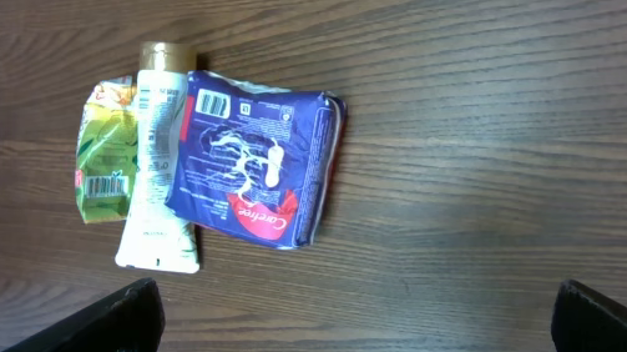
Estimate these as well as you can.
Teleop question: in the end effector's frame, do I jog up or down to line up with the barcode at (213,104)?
Down.
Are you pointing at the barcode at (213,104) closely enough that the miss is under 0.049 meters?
No.
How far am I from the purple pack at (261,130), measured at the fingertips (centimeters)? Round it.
24 centimeters.
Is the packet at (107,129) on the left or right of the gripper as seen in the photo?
Left.
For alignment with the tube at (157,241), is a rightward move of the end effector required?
No.
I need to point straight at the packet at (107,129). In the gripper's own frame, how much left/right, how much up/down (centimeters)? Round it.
Left by 23 centimeters / down by 6 centimeters.
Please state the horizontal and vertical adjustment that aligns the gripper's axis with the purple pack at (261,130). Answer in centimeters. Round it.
Left by 7 centimeters / down by 4 centimeters.
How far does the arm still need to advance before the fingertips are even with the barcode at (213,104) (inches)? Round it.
9 inches.
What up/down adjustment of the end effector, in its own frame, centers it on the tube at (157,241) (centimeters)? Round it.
Down by 16 centimeters.
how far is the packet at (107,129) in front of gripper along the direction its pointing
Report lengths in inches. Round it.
10 inches.
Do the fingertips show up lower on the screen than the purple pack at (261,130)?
Yes.
